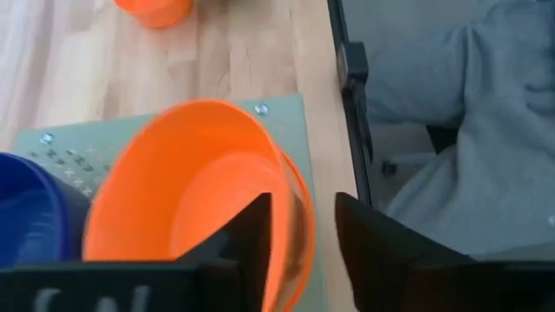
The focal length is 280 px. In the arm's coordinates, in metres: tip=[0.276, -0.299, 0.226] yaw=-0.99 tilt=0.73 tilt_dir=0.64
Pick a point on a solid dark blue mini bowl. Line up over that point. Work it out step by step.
Solid dark blue mini bowl: pixel (39, 234)
Where the gripper would land: (301, 248)
Gap right in the picture ≈ -0.182 m
Gap up in the picture ≈ 0.000 m
Picture right, in the arm's axes = (cos(yaw), sin(yaw)) = (cos(-0.99), sin(-0.99)) = (0.549, -0.836)
Picture up, in the arm's axes = (-sin(yaw), cos(yaw)) = (0.836, 0.549)
Move = gap right * picture right + gap up * picture up = -0.182 * (0.549, -0.836) + 0.000 * (0.836, 0.549) = (-0.100, 0.152) m
New position = tip + move = (0.276, -0.299) + (-0.100, 0.152) = (0.176, -0.147) m
Length of the move = sqrt((-0.100)^2 + 0.152^2) = 0.182 m
Lined up to begin with (within 0.02 m)? 0.182 >= 0.02, so no
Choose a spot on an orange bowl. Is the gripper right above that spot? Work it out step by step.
Orange bowl: pixel (203, 159)
Where the gripper would land: (301, 248)
Gap right in the picture ≈ -0.059 m
Gap up in the picture ≈ 0.040 m
Picture right, in the arm's axes = (cos(yaw), sin(yaw)) = (cos(-0.99), sin(-0.99)) = (0.549, -0.836)
Picture up, in the arm's axes = (-sin(yaw), cos(yaw)) = (0.836, 0.549)
Move = gap right * picture right + gap up * picture up = -0.059 * (0.549, -0.836) + 0.040 * (0.836, 0.549) = (0.001, 0.071) m
New position = tip + move = (0.276, -0.299) + (0.001, 0.071) = (0.277, -0.228) m
Length of the move = sqrt(0.001^2 + 0.071^2) = 0.071 m
Lined up (within 0.02 m)? 0.071 >= 0.02, so no
